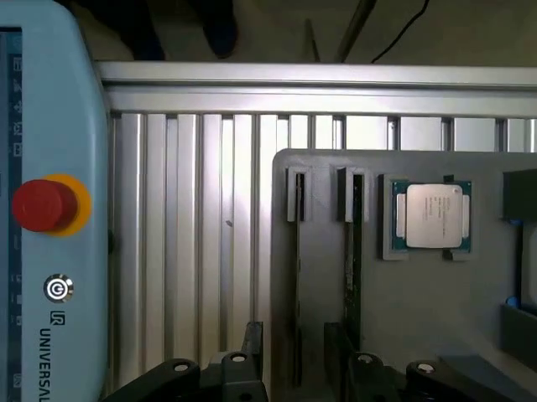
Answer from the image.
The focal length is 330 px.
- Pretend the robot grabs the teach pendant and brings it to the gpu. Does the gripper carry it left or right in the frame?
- Right
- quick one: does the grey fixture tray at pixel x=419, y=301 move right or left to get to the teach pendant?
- Left
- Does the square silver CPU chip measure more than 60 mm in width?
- No
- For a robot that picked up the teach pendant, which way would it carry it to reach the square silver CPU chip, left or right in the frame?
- Right
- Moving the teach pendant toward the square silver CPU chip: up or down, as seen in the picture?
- Up
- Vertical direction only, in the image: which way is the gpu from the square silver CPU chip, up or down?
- Down
